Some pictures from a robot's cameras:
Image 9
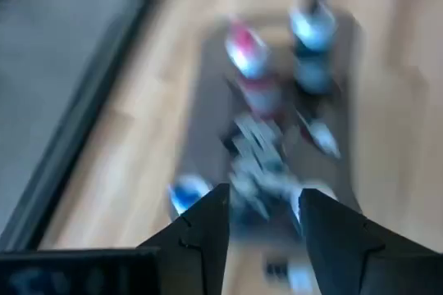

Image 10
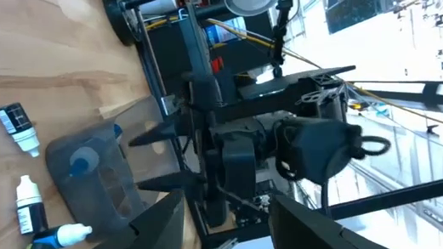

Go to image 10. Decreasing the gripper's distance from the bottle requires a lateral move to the left.
